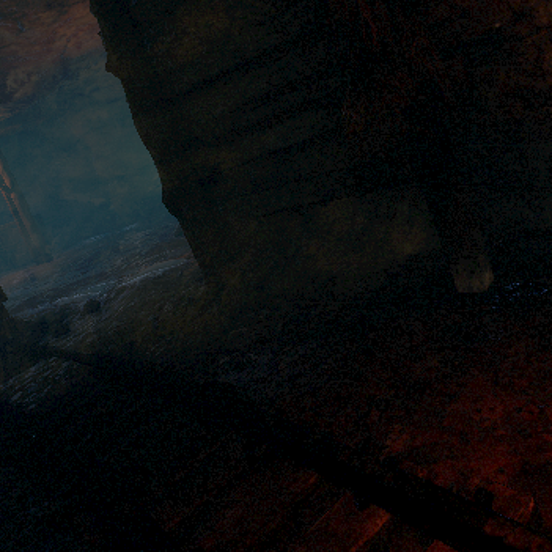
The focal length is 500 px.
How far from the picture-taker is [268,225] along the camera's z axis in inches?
194

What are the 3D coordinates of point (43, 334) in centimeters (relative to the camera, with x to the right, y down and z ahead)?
(-314, 74, 730)

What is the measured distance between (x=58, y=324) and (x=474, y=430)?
5.96m

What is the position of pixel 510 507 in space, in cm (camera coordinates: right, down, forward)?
(79, 76, 171)

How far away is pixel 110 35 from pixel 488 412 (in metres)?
4.39

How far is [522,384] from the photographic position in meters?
2.30

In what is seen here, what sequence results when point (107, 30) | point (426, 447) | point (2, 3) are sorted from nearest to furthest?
1. point (426, 447)
2. point (107, 30)
3. point (2, 3)

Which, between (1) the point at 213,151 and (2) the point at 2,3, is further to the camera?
(2) the point at 2,3

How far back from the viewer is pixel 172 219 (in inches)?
671

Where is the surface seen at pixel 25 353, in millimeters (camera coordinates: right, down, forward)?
(-2901, 856, 6307)

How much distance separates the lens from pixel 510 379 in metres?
2.35

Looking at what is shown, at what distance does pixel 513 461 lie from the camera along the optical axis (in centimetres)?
200

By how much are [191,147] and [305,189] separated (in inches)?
57.6

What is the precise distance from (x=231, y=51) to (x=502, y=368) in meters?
3.33

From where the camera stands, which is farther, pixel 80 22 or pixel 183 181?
pixel 80 22

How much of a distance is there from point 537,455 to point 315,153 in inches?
129

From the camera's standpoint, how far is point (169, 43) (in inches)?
190

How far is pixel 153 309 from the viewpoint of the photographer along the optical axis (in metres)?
5.99

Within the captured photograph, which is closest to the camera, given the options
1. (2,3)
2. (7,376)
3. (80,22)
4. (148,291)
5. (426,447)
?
(426,447)

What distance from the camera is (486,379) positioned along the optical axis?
2.41 m

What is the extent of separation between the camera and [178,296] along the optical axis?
6116 mm

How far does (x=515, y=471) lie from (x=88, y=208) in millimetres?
23636
